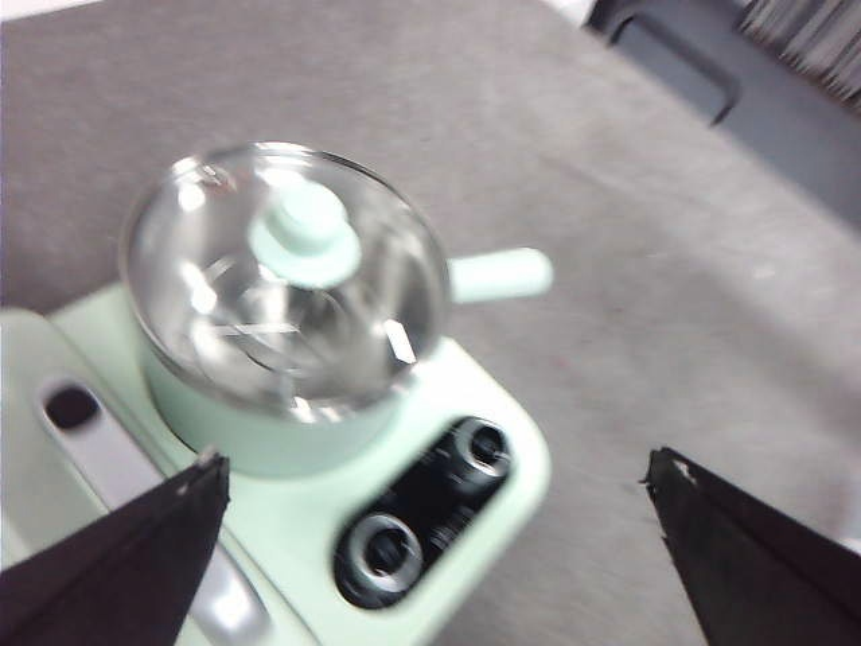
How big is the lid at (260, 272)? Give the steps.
True size ≈ 15.4 cm
Edge pixels: (124, 237), (441, 319)
Size in the image = √((441 − 124)² + (319 − 237)²) = 327 px
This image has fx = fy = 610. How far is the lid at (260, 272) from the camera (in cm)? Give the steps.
Distance from the camera = focal length × true size ÷ size in the image = 610 × 15.4 ÷ 327 = 28.7 cm
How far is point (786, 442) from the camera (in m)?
0.53
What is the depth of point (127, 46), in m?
0.54
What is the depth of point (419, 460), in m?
0.36
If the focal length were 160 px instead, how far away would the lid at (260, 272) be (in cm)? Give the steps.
Distance from the camera = focal length × true size ÷ size in the image = 160 × 15.4 ÷ 327 = 7.5 cm
